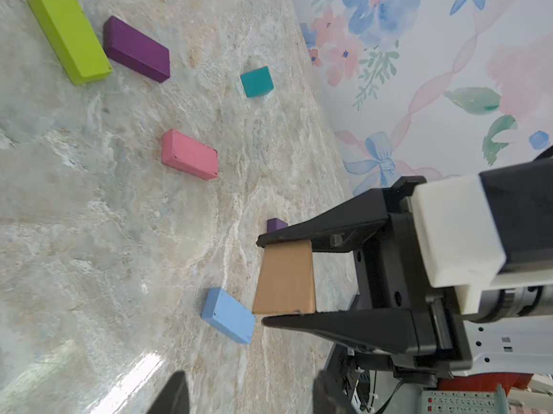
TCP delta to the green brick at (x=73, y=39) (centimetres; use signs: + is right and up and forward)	-13.0, 8.1, 19.5
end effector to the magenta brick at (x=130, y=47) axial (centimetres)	23.7
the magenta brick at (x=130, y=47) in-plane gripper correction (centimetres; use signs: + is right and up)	-10.4, 7.4
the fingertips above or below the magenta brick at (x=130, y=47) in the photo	below
